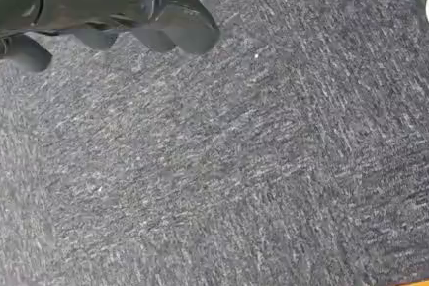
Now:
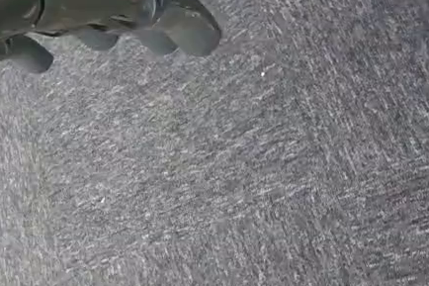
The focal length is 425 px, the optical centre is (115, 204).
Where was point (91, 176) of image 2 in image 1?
[87, 165]
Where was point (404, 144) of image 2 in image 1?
[399, 120]
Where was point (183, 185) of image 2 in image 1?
[179, 170]
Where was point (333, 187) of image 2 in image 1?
[329, 165]
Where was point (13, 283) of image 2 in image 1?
[13, 276]
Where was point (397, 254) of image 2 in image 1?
[394, 229]
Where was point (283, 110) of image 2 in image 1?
[277, 91]
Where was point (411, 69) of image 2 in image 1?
[404, 45]
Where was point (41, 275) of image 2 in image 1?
[40, 266]
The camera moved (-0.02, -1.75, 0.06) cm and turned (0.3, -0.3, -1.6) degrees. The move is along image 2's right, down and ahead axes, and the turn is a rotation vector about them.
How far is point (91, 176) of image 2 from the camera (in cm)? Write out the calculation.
Match in image 1: (87, 165)
Lens distortion: small
With the camera's turn undone = (87, 165) rotated by (-0.3, 0.3, 1.6) degrees = (90, 167)
Disparity in y = 167 - 176 = -9 px, too small to triangulate
Depth ≈ 78.2 cm
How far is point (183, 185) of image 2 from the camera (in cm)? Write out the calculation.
Match in image 1: (179, 170)
Lens distortion: small
With the camera's turn undone = (179, 170) rotated by (-0.3, 0.3, 1.6) degrees = (182, 174)
Disparity in y = 174 - 185 = -11 px
Pixels from centre = 174 - 204 = -30 px
Depth = (focal length × move down - pixels from centre × move ahead) / disparity = (425 × (-1.75) - (-30) × 0.06) / (-11) = (-743.75 - (-1.8)) / (-11) = -741.95 / (-11) = 67.5 cm
